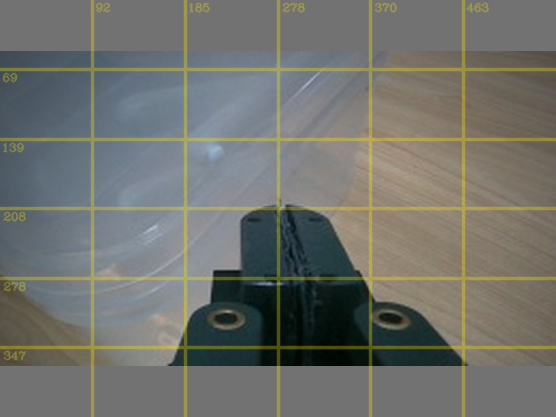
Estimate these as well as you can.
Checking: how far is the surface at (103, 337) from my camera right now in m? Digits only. 0.22
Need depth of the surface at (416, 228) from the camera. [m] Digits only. 0.26
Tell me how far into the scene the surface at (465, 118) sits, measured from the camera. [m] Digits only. 0.32
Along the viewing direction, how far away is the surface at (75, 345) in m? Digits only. 0.22
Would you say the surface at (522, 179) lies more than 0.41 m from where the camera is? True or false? false
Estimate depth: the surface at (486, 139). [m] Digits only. 0.30
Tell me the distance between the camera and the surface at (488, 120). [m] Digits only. 0.32
